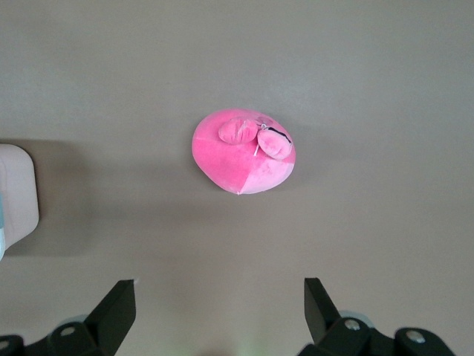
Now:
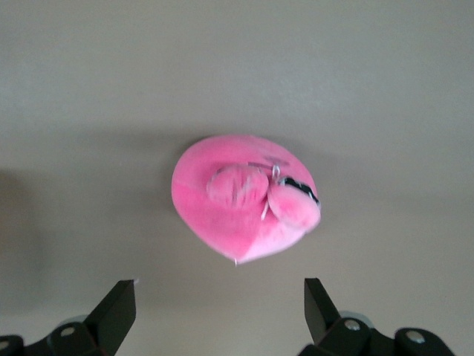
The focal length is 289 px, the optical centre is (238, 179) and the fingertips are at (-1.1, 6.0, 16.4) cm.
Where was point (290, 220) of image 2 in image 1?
[272, 152]
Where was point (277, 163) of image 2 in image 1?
[264, 122]
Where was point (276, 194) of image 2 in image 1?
[262, 134]
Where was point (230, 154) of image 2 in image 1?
[233, 115]
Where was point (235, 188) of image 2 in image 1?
[236, 129]
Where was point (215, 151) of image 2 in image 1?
[222, 116]
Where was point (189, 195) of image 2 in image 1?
[205, 146]
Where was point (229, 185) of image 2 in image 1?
[233, 128]
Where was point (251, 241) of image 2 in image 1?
[248, 172]
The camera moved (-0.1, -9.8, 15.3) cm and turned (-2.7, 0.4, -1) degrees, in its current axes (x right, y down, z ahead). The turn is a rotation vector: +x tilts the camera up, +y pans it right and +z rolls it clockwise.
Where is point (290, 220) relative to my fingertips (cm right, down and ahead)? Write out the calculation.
Same point in image 1: (272, 152)
Lens distortion: small
Without the rotation = (272, 152) rotated by (2.7, -0.4, 1) degrees = (271, 139)
Parallax in y = 139 − 220 = -81 px
Pixels from centre = 139 − 179 = -40 px
Depth = (focal length × move down − pixels from centre × move ahead) / parallax = (289 × (-9.8) − (-40) × 15.3) / (-81) = (-2832.2 − (-612)) / (-81) = -2220.2 / (-81) = 27.4 cm
Right of the camera = (x − centre x) × depth / focal length = (290 − 238) × 27.4 / 289 = 4.9 cm
Down from the camera = (y − centre y) × depth / focal length = (220 − 179) × 27.4 / 289 = 3.9 cm
From the fingertips = (right, down, depth) − fingertips = (4.9, 3.9, 27.4) − (-1.1, 6.0, 16.4) = (6.0, -2.1, 11.0) cm
Is that point where the fingertips would close? no
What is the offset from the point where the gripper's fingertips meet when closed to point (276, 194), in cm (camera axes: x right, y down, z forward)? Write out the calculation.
Same point in image 1: (262, 134)
Lens distortion: small
Without the rotation = (262, 134) rotated by (2.7, -0.4, 1) degrees = (261, 120)
Parallax in y = 120 − 194 = -74 px
Pixels from centre = 120 − 179 = -59 px
Depth = (focal length × move down − pixels from centre × move ahead) / parallax = (289 × (-9.8) − (-59) × 15.3) / (-74) = (-2832.2 − (-902.7)) / (-74) = -1929.5 / (-74) = 26.1 cm
Right of the camera = (x − centre x) × depth / focal length = (276 − 238) × 26.1 / 289 = 3.4 cm
Down from the camera = (y − centre y) × depth / focal length = (194 − 179) × 26.1 / 289 = 1.4 cm
From the fingertips = (right, down, depth) − fingertips = (3.4, 1.4, 26.1) − (-1.1, 6.0, 16.4) = (4.5, -4.6, 9.7) cm
Is that point where the fingertips would close? no
